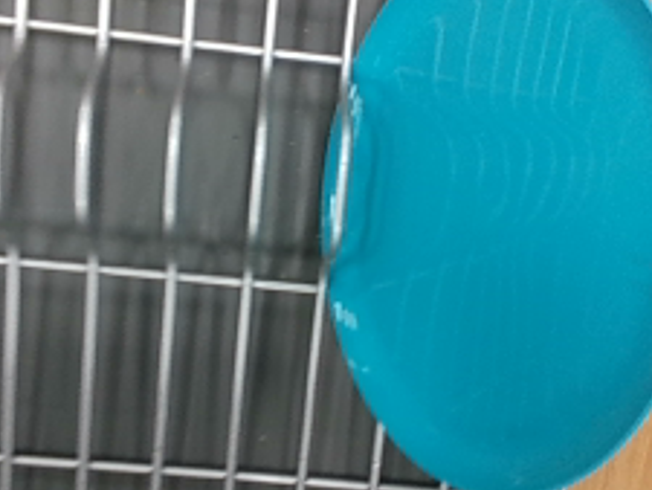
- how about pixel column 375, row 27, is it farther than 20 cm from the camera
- yes
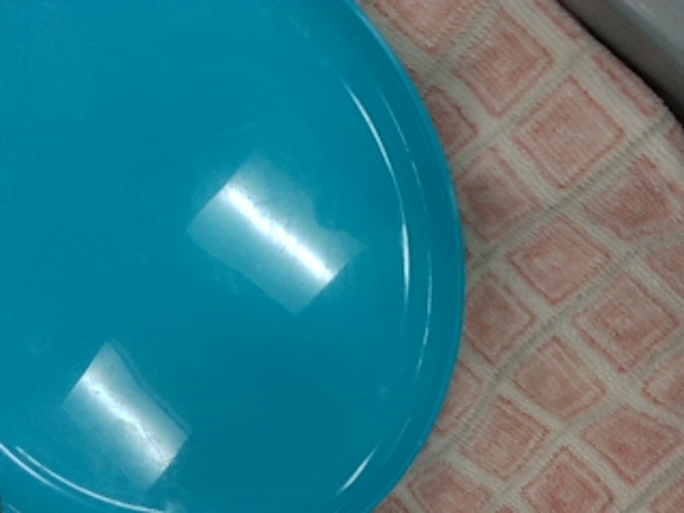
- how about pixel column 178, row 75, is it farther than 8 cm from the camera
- yes
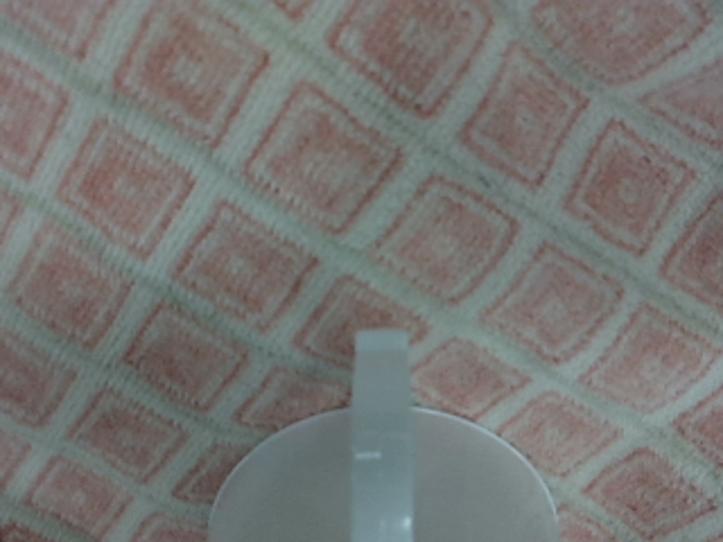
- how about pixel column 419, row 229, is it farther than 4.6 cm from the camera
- yes
